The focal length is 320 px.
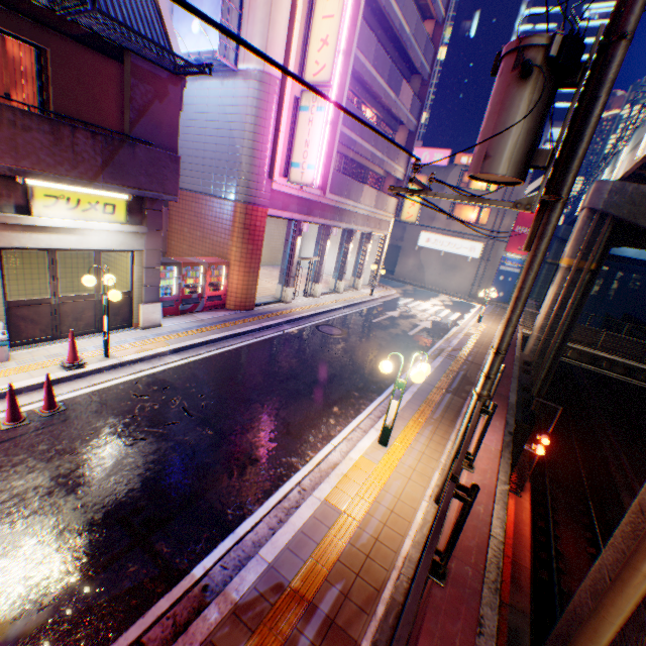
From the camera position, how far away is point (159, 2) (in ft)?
26.8

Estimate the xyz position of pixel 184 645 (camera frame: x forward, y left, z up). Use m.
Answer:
(3.49, 1.50, -3.48)

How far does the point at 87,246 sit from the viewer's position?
8531 millimetres

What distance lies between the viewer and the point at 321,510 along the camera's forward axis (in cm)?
543

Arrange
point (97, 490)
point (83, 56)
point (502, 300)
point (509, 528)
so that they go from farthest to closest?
1. point (502, 300)
2. point (509, 528)
3. point (83, 56)
4. point (97, 490)

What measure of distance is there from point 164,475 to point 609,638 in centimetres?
602

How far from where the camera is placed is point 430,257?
110 ft

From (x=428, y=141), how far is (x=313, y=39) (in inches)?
2124

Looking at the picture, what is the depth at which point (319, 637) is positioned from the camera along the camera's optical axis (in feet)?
12.4

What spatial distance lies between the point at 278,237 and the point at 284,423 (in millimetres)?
20687

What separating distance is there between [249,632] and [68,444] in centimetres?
465

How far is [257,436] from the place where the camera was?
7.16 m

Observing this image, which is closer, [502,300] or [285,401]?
[285,401]

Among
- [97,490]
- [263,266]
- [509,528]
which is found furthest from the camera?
[263,266]

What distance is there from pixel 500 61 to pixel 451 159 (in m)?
60.5

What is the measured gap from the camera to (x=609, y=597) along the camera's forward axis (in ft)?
8.85

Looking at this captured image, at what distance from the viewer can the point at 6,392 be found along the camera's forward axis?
21.9 ft

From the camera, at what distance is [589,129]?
13.4 ft

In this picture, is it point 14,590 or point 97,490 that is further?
point 97,490

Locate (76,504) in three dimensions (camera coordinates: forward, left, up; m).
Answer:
(4.93, 3.77, -2.77)

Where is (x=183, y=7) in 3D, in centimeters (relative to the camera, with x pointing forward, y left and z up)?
(170, 74, 166)

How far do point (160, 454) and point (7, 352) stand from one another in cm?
485

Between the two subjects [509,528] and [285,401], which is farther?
[509,528]
